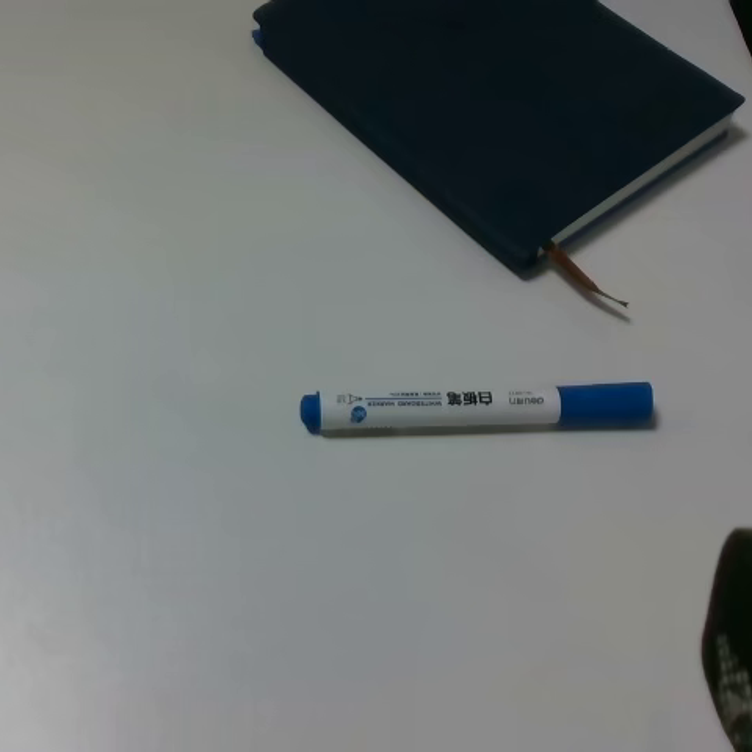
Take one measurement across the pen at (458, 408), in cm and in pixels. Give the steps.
Actual size ≈ 14.2 cm
Opposite edges: (301, 413), (652, 404)
Apparent size = sqrt((652 - 301)^2 + (413 - 404)^2) = 351 px
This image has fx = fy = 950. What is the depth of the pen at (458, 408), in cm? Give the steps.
Depth = focal length * actual size / apparent size = 950 * 14.2 / 351 = 38.4 cm
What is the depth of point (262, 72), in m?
0.514
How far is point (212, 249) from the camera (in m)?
0.445
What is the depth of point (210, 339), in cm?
41.7
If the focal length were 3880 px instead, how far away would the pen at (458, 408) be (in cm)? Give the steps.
Depth = focal length * actual size / apparent size = 3880 * 14.2 / 351 = 157.0 cm
